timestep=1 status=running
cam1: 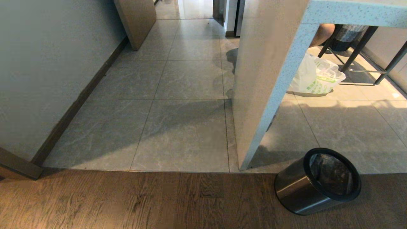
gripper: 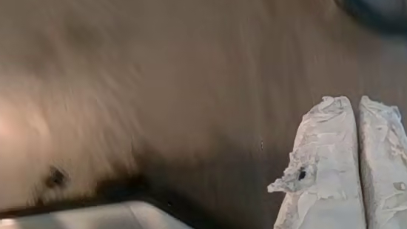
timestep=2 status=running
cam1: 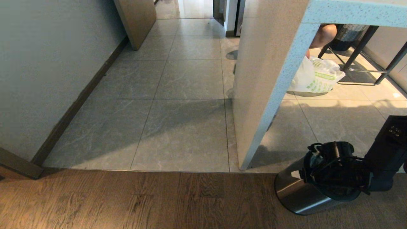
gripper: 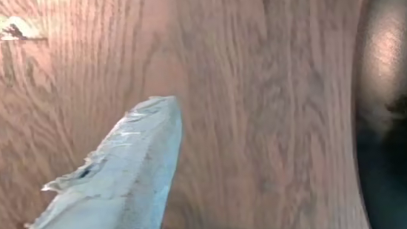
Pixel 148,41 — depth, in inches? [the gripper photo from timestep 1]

~34.2 inches

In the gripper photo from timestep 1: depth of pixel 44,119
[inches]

~36.6 inches

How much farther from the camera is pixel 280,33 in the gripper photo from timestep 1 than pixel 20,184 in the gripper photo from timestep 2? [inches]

9.3 inches

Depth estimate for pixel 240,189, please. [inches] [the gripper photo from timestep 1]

~33.5 inches

